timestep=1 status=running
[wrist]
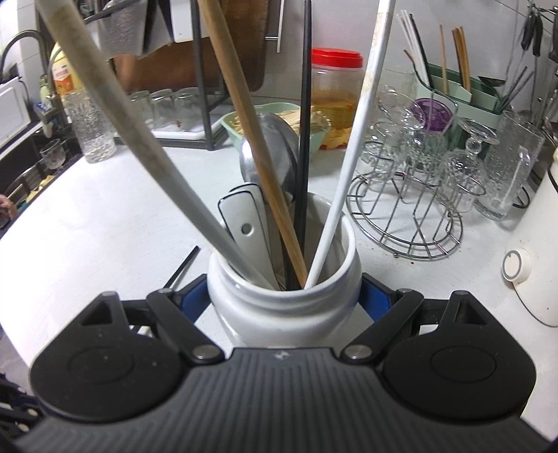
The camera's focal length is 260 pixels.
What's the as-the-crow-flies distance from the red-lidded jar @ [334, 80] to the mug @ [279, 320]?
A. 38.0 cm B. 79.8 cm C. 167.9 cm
A
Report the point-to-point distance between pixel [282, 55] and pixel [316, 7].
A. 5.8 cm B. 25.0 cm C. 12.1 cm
C
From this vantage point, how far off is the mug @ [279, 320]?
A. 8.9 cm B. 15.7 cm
A
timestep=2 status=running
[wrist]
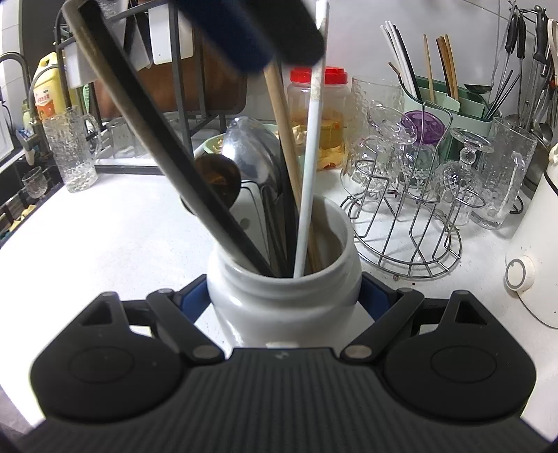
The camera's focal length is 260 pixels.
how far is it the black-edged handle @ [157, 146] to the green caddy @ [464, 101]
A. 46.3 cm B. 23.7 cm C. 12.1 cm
A
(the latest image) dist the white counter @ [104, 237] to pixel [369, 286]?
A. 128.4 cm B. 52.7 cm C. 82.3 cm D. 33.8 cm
D
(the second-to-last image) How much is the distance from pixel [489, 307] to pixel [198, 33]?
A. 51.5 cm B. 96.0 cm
A
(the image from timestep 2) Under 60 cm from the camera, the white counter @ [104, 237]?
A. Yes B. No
A
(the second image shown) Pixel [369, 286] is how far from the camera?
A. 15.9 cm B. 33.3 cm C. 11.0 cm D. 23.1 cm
C
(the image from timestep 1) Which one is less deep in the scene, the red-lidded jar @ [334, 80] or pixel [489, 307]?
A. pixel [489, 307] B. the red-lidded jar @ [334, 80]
A
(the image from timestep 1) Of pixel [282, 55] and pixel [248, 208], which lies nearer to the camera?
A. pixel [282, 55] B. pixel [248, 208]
B
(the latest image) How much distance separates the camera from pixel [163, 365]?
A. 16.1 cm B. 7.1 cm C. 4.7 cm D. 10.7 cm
C
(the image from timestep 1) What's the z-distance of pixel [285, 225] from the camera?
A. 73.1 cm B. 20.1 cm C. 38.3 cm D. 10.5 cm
D
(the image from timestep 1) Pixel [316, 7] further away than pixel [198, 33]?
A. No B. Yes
B
